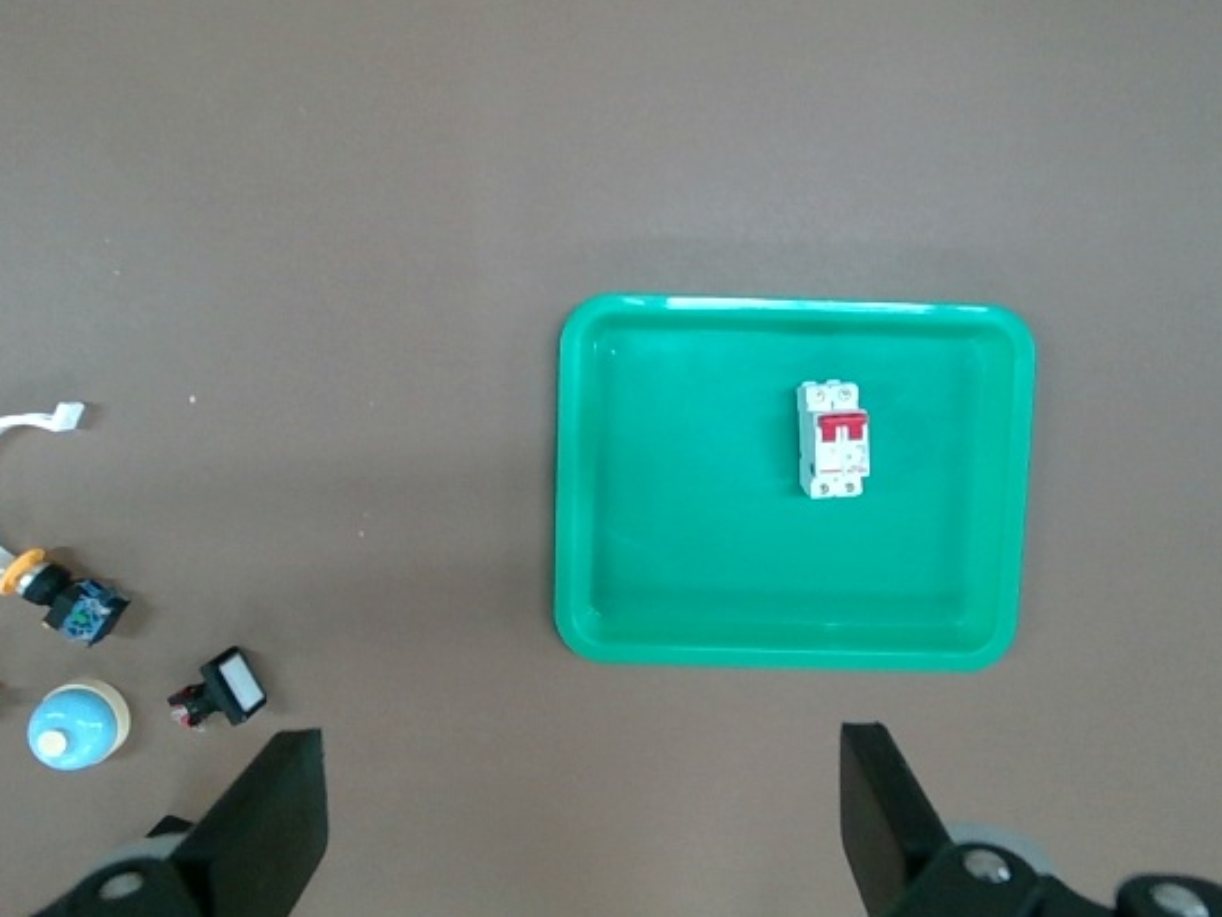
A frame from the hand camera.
Could you estimate how far the green tray at (696, 556) is from the camera?
A. 45.2 cm
B. 64.9 cm

B

With the gripper opened to 50 cm, will the green tray at (696, 556) fit between the fingers?
A. Yes
B. No

A

